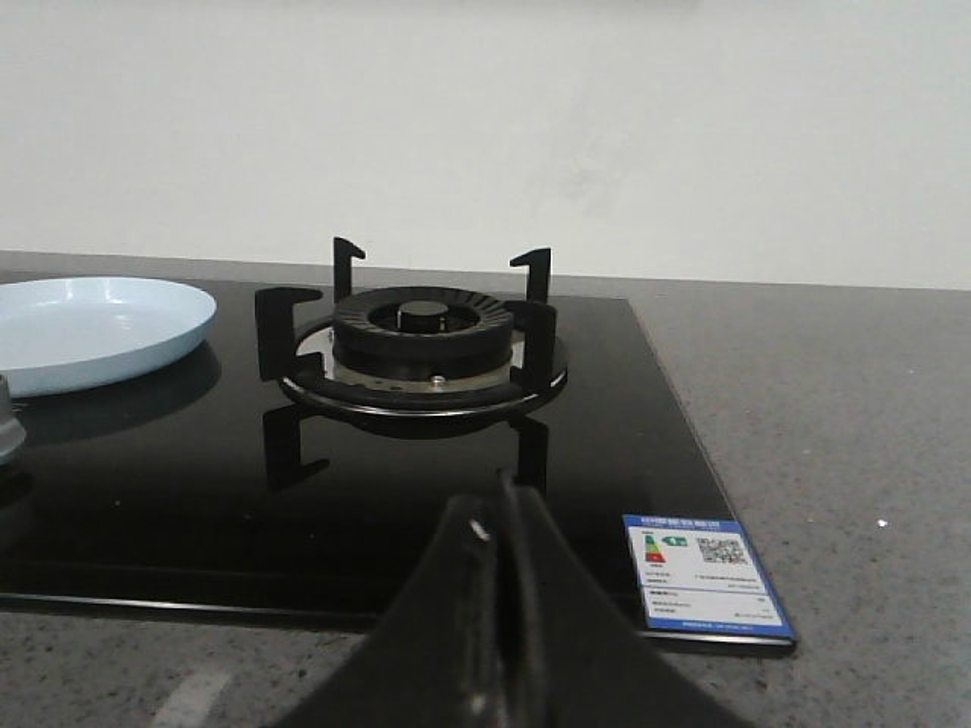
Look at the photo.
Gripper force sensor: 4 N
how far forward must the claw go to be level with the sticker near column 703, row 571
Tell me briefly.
It's 12.5cm.

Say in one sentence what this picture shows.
A black glass gas stove sits on a speckled countertop, with a pale blue dish on its left side and a dark gripper in the foreground.

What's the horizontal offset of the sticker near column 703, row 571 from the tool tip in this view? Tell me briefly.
Best guess: 7.5cm to the right.

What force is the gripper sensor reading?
4 N

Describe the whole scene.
A glossy black cooktop with a gas burner and dark pan supports rests on a speckled stone-like counter in front of a plain pale wall. A light blue dish is at the left, and a blue and white label is stuck to the front right corner of the cooktop. Dark, blurry gripper fingers reach in from the bottom of the view.

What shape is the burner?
Round, like a ring

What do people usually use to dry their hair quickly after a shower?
A hair dryer

